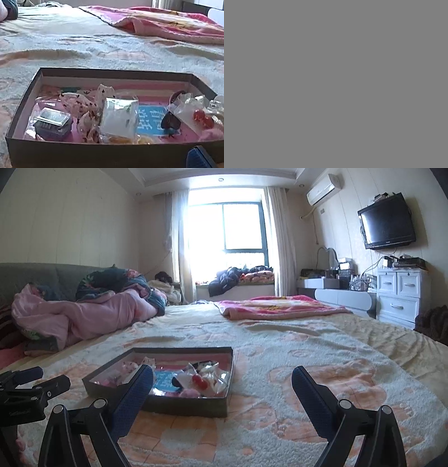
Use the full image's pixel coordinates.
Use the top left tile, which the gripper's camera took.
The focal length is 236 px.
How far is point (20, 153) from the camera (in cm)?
23.0
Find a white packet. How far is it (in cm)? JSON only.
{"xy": [120, 117], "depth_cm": 27.6}
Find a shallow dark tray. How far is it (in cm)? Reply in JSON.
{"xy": [130, 161], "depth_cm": 23.4}
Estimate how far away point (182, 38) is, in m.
0.860
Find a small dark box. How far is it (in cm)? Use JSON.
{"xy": [52, 127], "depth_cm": 28.4}
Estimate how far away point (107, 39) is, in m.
0.772
